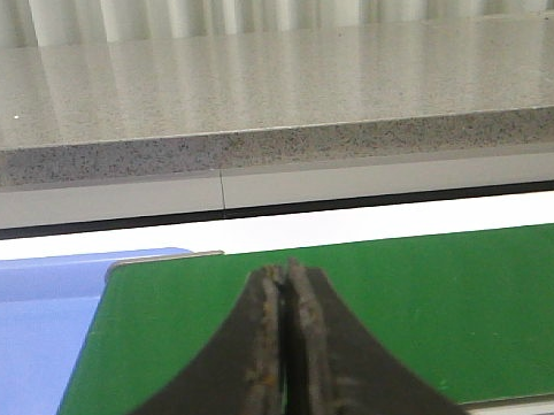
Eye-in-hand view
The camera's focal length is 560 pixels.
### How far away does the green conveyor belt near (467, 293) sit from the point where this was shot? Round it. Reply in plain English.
Its depth is about 32 centimetres.

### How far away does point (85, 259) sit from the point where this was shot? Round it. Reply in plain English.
Its depth is about 45 centimetres.

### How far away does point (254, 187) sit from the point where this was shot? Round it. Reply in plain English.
Its depth is about 55 centimetres.

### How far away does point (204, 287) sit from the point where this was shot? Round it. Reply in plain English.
Its depth is about 34 centimetres.

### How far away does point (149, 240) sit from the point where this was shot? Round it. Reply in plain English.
Its depth is about 53 centimetres.

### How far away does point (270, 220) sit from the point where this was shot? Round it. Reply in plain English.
Its depth is about 55 centimetres.

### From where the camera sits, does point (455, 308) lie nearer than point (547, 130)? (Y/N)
Y

